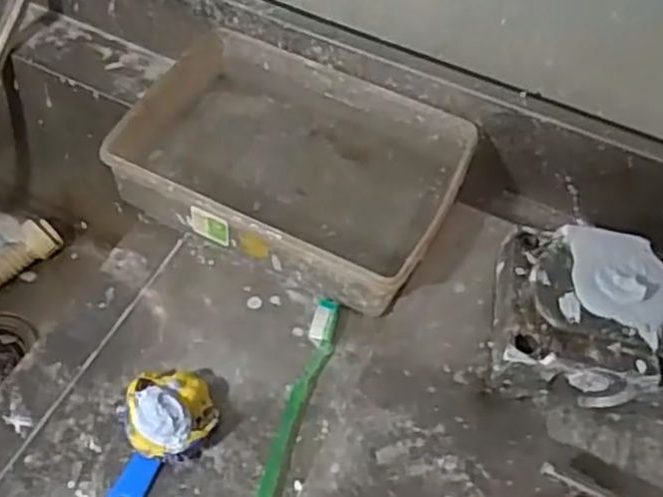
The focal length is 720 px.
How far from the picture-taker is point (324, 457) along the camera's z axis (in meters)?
0.498

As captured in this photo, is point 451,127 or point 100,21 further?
point 100,21

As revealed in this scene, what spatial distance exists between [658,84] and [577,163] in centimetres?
8.5

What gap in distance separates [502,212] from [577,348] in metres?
0.210

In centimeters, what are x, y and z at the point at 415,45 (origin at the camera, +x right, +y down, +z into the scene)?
(7.4, -17.9, 64.5)

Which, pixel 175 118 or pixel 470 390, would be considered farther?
pixel 175 118

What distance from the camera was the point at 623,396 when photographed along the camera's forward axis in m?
0.506

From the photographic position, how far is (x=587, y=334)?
0.489 metres

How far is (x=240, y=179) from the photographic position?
2.083 feet

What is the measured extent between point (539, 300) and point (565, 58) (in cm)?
22.4

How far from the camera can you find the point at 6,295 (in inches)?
34.74

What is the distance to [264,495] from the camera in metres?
0.493

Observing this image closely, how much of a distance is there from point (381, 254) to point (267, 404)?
0.521ft

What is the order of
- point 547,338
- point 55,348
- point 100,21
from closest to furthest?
point 547,338 < point 55,348 < point 100,21

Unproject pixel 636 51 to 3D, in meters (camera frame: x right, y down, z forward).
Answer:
(0.233, -0.151, 0.570)

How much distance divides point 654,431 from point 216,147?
1.392 ft

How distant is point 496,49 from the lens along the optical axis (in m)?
0.620

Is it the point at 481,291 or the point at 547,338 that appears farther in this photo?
the point at 481,291

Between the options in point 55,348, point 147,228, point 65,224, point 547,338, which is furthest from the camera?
point 65,224

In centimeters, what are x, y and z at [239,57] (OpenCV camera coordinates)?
(-8.8, -18.2, 68.4)

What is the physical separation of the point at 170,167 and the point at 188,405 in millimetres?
222

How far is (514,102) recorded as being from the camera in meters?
0.607

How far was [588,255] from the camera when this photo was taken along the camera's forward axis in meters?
0.518
